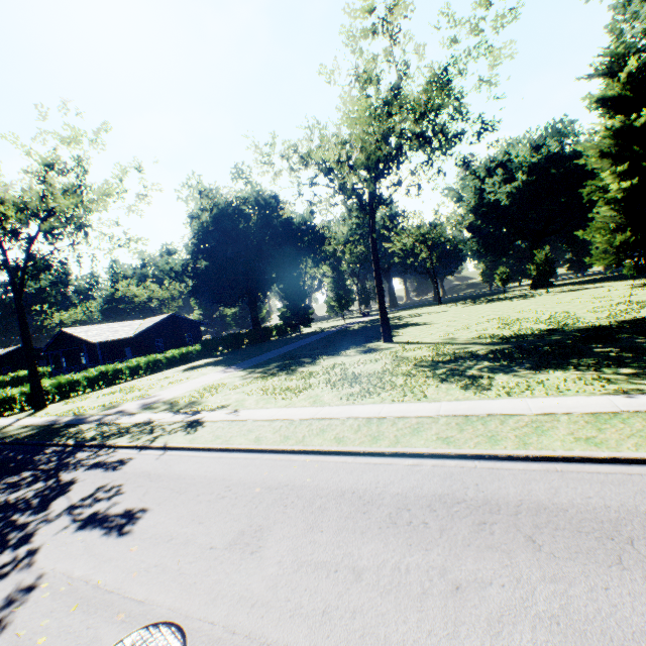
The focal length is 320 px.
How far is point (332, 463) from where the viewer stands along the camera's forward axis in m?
7.59

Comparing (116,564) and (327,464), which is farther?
(327,464)

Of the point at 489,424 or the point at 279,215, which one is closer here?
the point at 489,424

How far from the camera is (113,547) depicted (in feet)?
19.4

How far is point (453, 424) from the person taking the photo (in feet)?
27.0

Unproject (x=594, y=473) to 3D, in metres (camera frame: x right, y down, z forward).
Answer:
(4.65, 2.59, 5.54)

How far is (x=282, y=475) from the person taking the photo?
24.4 ft

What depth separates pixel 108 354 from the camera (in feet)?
142

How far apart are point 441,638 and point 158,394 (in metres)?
21.7

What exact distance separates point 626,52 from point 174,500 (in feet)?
167

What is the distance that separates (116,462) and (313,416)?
6.39 metres

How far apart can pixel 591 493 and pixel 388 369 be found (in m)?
10.9

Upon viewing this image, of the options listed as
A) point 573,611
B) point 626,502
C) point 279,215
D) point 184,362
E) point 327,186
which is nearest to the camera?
point 573,611

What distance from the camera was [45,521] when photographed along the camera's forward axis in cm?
733

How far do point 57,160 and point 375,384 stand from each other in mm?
26071

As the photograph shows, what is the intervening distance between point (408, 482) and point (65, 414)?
75.0ft

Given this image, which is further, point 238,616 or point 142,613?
point 142,613

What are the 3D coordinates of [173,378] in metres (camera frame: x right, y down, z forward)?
(-13.10, 4.81, 28.22)

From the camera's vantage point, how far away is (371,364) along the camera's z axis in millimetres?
18125

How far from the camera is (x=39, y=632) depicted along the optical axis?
14.3 ft

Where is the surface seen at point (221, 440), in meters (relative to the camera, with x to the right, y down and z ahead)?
(-3.19, 3.70, 10.17)

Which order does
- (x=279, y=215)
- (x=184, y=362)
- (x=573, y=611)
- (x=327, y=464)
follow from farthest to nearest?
(x=279, y=215) → (x=184, y=362) → (x=327, y=464) → (x=573, y=611)

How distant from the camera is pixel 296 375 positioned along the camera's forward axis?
18.5m
